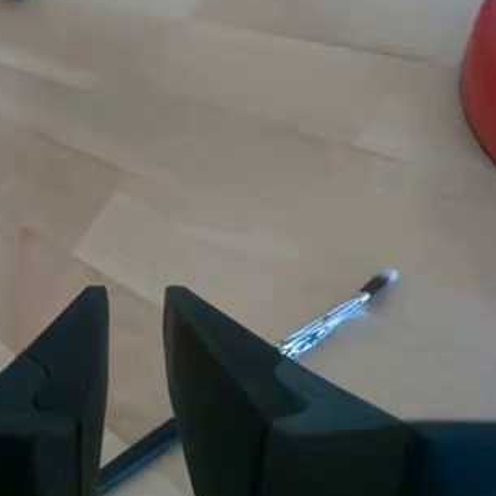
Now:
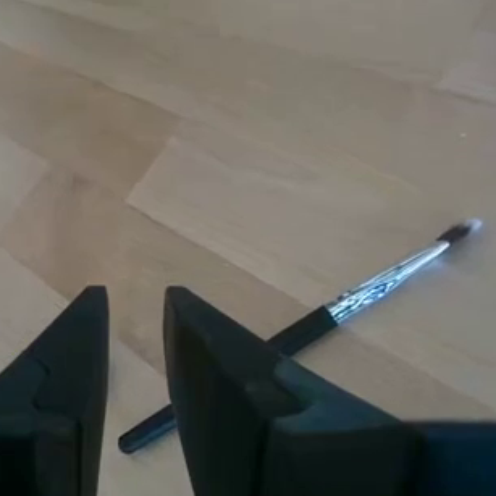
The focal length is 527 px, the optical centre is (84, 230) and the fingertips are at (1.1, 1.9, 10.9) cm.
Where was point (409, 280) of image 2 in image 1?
[336, 330]
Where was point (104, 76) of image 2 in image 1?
[53, 131]
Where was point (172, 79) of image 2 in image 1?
[116, 135]
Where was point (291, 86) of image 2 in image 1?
[224, 143]
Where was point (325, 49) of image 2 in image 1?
[254, 108]
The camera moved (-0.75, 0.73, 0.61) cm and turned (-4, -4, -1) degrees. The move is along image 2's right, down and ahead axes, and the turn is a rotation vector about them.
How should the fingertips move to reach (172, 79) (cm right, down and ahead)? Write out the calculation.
Same point in image 1: (116, 135)
Lens distortion: small
Corrected for the turn = (116, 135) rotated by (4, 4, 1) degrees = (156, 97)
Disparity in y = 97 − 79 = 18 px
Pixels from centre = 97 − 230 = -133 px
Depth = (focal length × move down − pixels from centre × move ahead) / disparity = (527 × 0.73 − (-133) × 0.61) / 18 = (384.71 − (-81.13)) / 18 = 465.84 / 18 = 25.9 cm
Right of the camera = (x − centre x) × depth / focal length = (172 − 84) × 25.9 / 527 = 4.3 cm
Down from the camera = (y − centre y) × depth / focal length = (79 − 230) × 25.9 / 527 = -7.4 cm
Offset = (right, down, depth) − fingertips = (4.3, -7.4, 25.9) − (1.1, 1.9, 10.9) = (3.2, -9.3, 15.0) cm
Between the fingers? no
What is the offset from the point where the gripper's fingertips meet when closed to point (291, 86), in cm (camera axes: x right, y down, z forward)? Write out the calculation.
Same point in image 1: (224, 143)
Lens distortion: small, but the parallax is too slight for a reliable depth
Depth ≈ 22.6 cm
Right of the camera = (x − centre x) × depth / focal length = (291 − 84) × 22.6 / 527 = 8.9 cm
Down from the camera = (y − centre y) × depth / focal length = (86 − 230) × 22.6 / 527 = -6.2 cm
Offset = (right, down, depth) − fingertips = (8.9, -6.2, 22.6) − (1.1, 1.9, 10.9) = (7.8, -8.1, 11.7) cm
Between the fingers? no
